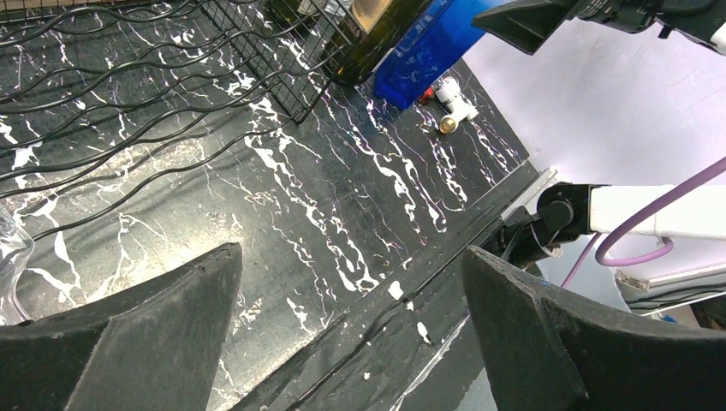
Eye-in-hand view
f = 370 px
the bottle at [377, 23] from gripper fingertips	36.5 cm.
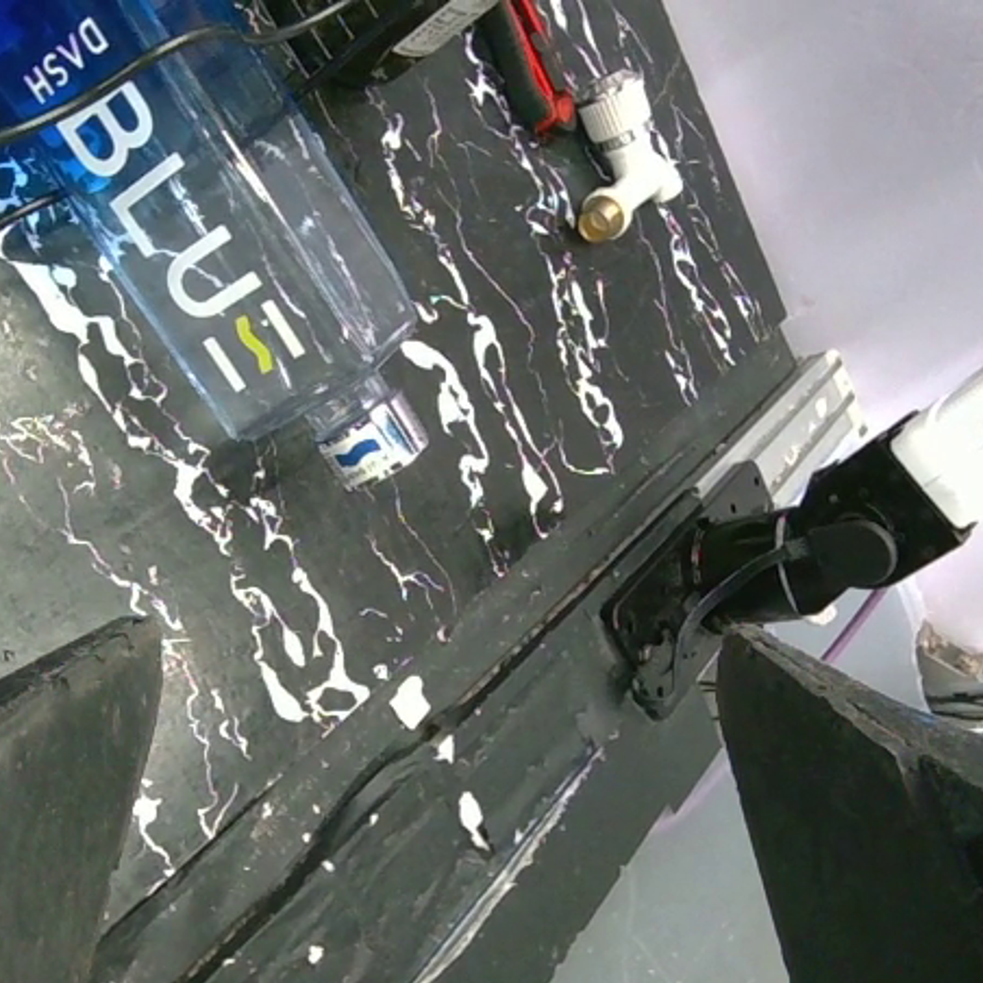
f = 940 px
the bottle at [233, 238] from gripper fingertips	17.1 cm.
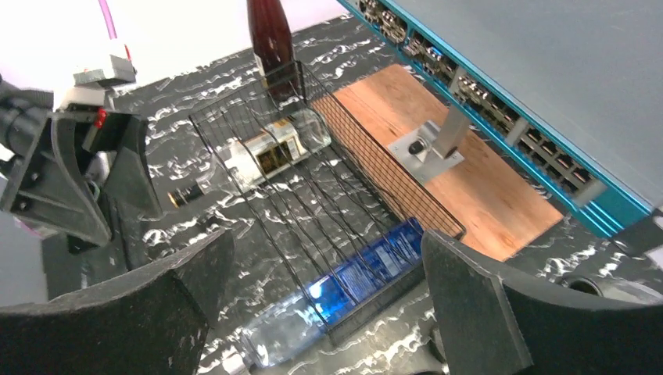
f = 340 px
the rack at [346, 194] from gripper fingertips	44.3 cm.
